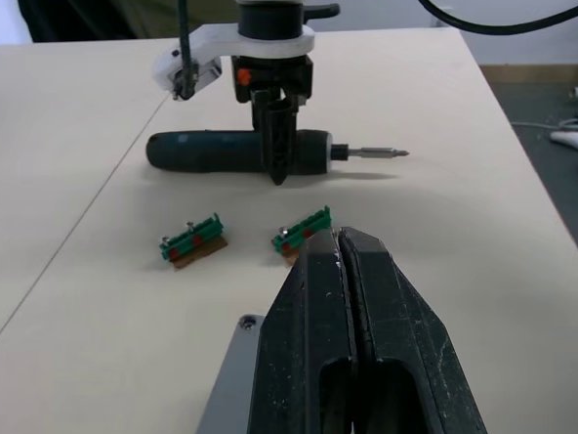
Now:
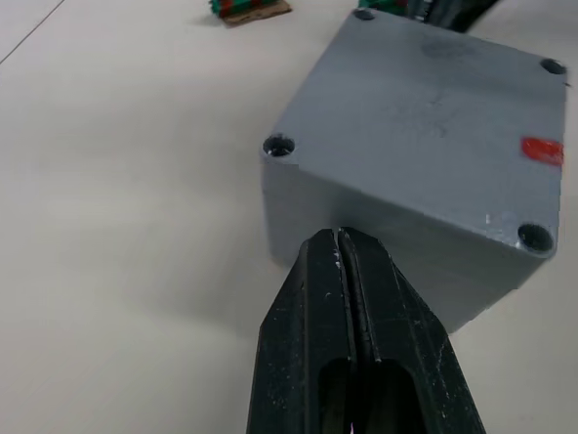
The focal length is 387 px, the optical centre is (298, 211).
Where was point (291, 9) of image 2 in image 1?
[227, 243]
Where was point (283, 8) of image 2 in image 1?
[220, 244]
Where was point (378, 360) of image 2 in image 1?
on the gripper
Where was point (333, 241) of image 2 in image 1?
on the gripper
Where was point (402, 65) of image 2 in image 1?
hidden
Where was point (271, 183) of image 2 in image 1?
out of view
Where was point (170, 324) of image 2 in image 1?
out of view
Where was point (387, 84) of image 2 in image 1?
hidden
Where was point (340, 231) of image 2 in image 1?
on the gripper
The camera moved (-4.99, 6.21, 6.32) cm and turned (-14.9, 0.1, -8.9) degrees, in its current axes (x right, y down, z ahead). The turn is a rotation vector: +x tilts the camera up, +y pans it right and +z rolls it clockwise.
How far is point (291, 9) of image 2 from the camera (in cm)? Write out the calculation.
In image 1: (227, 243)
Lens distortion: small
Corrected for the turn = (227, 243) rotated by (14.9, -0.1, 8.9) degrees = (229, 130)
Parallax in y = 130 - 9 = 121 px
Pixels from centre = 130 - 211 = -81 px
Depth = (focal length · move down - pixels from centre · move ahead) / parallax = (387 · 6.21 - (-81) · 6.32) / 121 = (2403.27 - (-511.92)) / 121 = 2915.19 / 121 = 24.1 cm
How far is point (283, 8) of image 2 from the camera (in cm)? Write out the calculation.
In image 1: (220, 244)
Lens distortion: small
Corrected for the turn = (220, 244) rotated by (14.9, -0.1, 8.9) degrees = (222, 130)
Parallax in y = 130 - 8 = 122 px
Pixels from centre = 130 - 211 = -81 px
Depth = (focal length · move down - pixels from centre · move ahead) / parallax = (387 · 6.21 - (-81) · 6.32) / 122 = (2403.27 - (-511.92)) / 122 = 2915.19 / 122 = 23.9 cm
